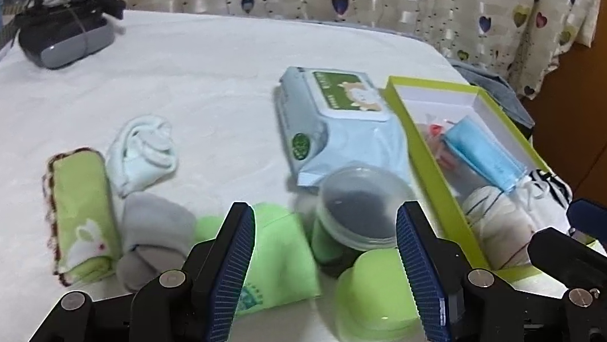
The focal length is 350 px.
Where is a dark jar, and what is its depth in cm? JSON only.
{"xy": [362, 211], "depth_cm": 22.3}
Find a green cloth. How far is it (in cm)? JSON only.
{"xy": [276, 262], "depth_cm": 23.1}
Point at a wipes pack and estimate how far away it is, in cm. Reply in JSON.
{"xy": [347, 125], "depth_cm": 28.0}
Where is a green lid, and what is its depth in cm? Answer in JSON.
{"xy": [376, 297], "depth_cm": 17.2}
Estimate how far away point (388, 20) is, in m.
0.870
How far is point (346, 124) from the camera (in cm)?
28.0
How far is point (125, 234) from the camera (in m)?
0.185
